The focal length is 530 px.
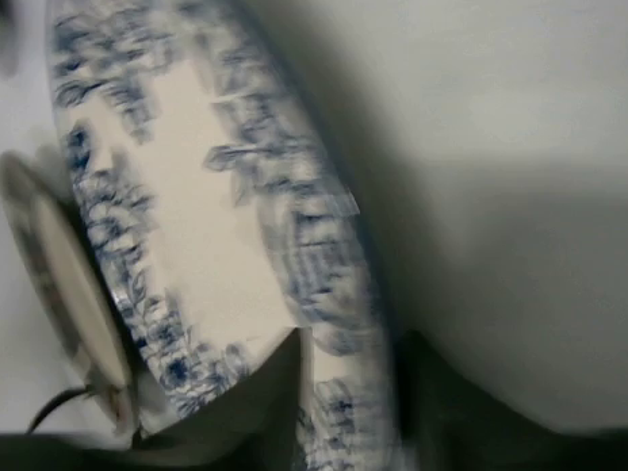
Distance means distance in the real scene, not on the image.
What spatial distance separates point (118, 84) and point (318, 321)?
130 millimetres

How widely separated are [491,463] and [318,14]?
0.361 ft

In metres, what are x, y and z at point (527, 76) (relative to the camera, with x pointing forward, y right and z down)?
(0.091, 0.037, -0.028)

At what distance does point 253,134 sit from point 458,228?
0.07m

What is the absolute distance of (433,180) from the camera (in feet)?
0.38

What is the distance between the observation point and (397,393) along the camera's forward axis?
134 mm

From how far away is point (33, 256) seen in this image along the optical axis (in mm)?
486

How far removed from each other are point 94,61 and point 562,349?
0.664ft

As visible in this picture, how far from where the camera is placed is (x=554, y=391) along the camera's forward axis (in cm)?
10.8

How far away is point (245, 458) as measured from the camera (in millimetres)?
66

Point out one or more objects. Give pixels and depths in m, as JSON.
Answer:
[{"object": "blue floral plate", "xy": [207, 214], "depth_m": 0.208}]

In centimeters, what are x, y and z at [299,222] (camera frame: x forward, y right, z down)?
(15.6, -0.4, -0.4)

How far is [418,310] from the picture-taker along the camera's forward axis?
134 millimetres

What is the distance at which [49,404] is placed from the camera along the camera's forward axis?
733 millimetres

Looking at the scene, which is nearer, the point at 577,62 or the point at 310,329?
the point at 577,62

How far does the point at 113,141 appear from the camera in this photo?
9.71 inches

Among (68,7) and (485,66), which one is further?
(68,7)

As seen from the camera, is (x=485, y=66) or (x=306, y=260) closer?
(x=485, y=66)
